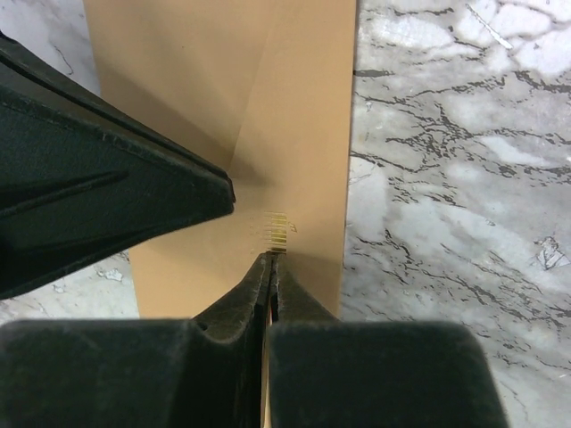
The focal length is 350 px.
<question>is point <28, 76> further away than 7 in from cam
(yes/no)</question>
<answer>no</answer>
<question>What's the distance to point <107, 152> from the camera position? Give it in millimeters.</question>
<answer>Depth: 99 mm.</answer>
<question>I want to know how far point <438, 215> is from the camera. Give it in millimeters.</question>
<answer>The depth is 124 mm.</answer>
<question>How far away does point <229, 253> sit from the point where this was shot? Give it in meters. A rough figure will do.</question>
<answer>I'd estimate 0.16 m.</answer>
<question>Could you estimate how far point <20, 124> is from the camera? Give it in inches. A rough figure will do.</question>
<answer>Point <20, 124> sits about 3 in away.</answer>
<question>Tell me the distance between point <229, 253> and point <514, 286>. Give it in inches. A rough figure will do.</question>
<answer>Just about 4 in.</answer>
